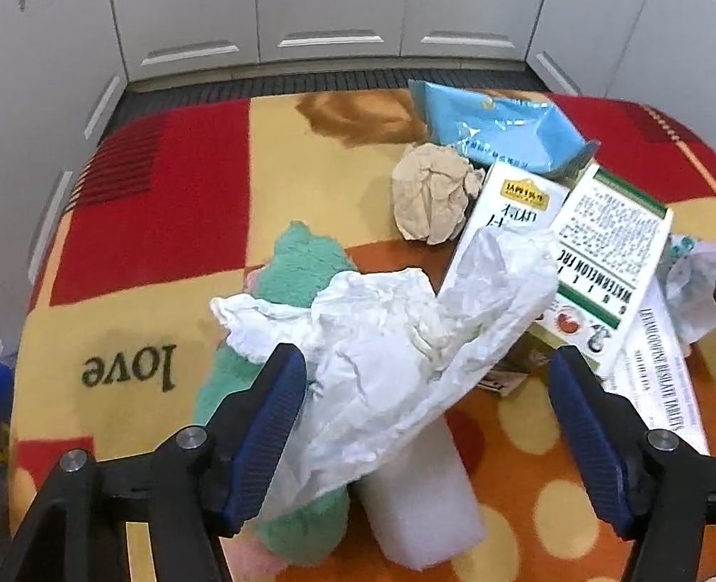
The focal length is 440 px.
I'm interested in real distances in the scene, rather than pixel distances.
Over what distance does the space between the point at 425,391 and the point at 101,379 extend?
16.9cm

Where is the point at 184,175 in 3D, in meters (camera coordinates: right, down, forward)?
(-0.120, -0.075, 0.274)

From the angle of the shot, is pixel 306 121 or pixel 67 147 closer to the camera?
pixel 306 121

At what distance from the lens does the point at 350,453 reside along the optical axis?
0.118 meters

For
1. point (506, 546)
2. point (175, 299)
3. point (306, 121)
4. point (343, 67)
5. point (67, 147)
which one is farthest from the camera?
point (343, 67)

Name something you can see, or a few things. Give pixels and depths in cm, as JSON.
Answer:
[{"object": "blue bag", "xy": [503, 132], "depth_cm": 23.3}, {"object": "crumpled white paper", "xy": [411, 345], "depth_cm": 13.1}, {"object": "carton", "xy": [603, 260], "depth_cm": 15.5}]

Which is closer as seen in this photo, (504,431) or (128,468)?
(128,468)

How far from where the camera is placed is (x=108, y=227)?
0.249 m

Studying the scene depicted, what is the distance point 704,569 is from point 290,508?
0.204 metres

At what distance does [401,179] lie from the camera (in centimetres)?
21.7

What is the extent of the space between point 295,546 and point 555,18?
1488 mm

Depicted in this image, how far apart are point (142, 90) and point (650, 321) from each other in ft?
4.955

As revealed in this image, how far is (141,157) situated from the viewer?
28.5 centimetres

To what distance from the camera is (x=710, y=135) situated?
647 millimetres

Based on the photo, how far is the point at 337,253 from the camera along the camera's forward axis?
18.6 cm

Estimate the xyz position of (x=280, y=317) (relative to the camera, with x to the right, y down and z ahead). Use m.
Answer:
(-0.027, 0.009, 0.151)

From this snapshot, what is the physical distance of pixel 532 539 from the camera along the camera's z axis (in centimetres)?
15.6

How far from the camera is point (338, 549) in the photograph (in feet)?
0.516
